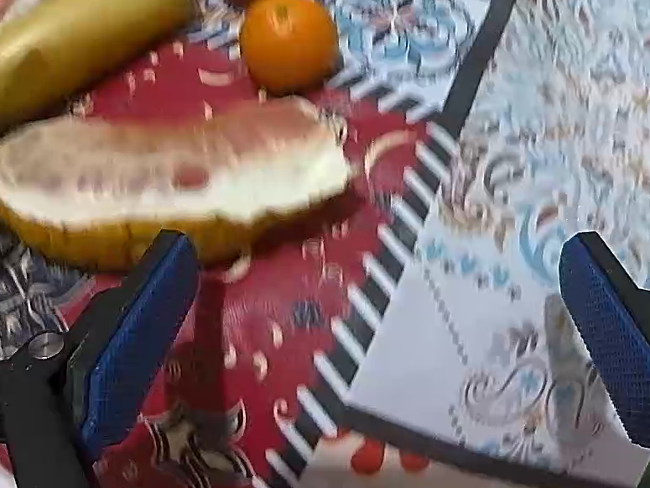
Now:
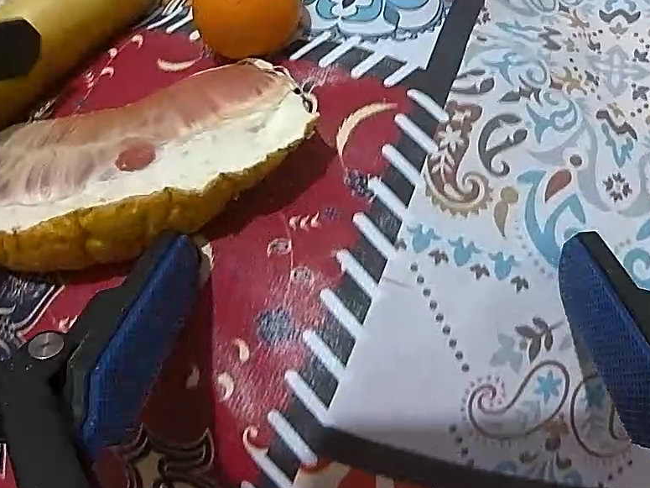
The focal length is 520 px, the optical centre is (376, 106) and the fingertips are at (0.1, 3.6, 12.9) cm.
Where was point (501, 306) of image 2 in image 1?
[497, 310]
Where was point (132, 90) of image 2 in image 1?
[176, 103]
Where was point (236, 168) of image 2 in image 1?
[280, 204]
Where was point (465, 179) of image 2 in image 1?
[472, 204]
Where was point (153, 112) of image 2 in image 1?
[206, 137]
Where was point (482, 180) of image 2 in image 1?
[485, 206]
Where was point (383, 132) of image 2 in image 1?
[404, 159]
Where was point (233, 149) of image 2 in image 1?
[278, 186]
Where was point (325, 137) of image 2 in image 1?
[355, 162]
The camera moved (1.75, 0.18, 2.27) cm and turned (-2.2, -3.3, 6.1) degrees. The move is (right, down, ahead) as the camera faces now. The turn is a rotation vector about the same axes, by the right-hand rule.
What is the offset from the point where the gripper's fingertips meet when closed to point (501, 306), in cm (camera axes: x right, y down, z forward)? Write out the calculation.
Same point in image 1: (497, 310)
Lens distortion: too large to triangulate
Estimated depth ≈ 10.9 cm
Right of the camera ≈ 2.8 cm
Down from the camera ≈ 4.5 cm
From the fingertips = (right, down, depth) − fingertips = (2.8, 4.5, 10.9) − (0.1, 3.6, 12.9) = (2.7, 0.9, -2.0) cm
Would closing now pinch that exact spot? maybe
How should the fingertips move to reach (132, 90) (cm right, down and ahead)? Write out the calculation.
Same point in image 1: (176, 103)
Lens distortion: too large to triangulate
Estimated depth ≈ 15.1 cm
Right of the camera ≈ -7.7 cm
Down from the camera ≈ -0.5 cm
From the fingertips = (right, down, depth) − fingertips = (-7.7, -0.5, 15.1) − (0.1, 3.6, 12.9) = (-7.8, -4.1, 2.2) cm
Would closing now pinch that exact spot? no
